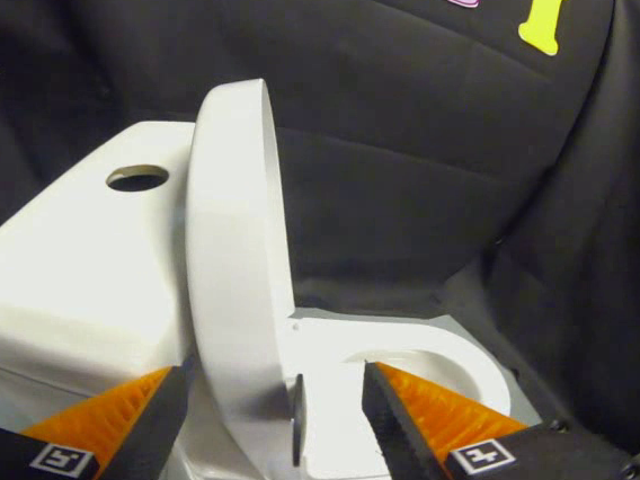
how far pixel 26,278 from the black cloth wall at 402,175 880 mm.
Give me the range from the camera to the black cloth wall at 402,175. 913 mm.
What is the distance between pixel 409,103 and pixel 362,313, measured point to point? 789 mm.
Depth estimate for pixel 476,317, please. 1270 mm.
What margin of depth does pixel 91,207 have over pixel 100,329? 70 mm.
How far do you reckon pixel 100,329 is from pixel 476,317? 1359 mm.
